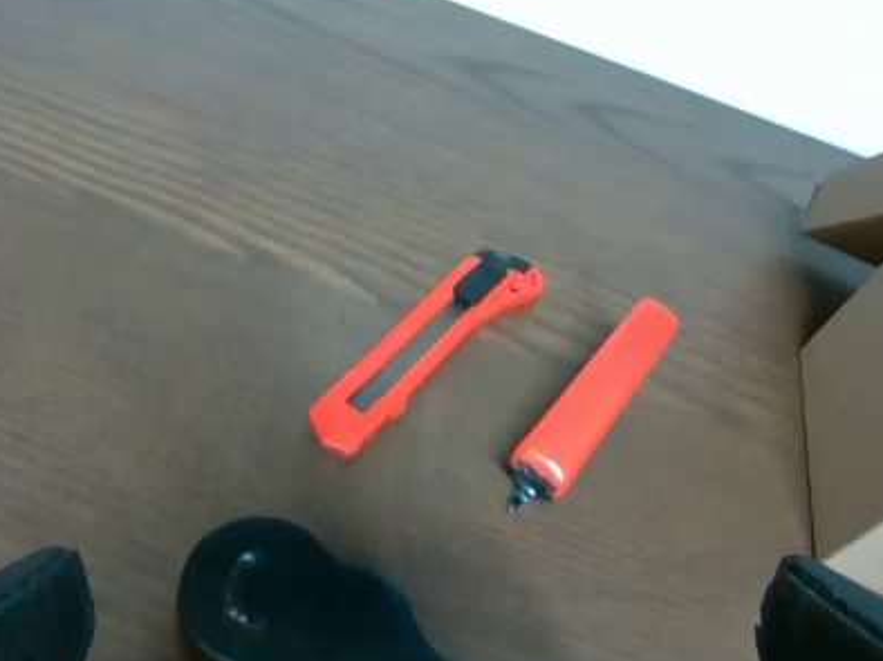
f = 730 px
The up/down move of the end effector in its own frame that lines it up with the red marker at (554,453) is 76 mm down.
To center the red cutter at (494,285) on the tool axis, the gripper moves 32 mm right and 51 mm down.
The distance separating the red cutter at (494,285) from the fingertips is 239 mm.
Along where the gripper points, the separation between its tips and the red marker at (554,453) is 139 mm.
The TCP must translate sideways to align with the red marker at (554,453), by 46 mm right.
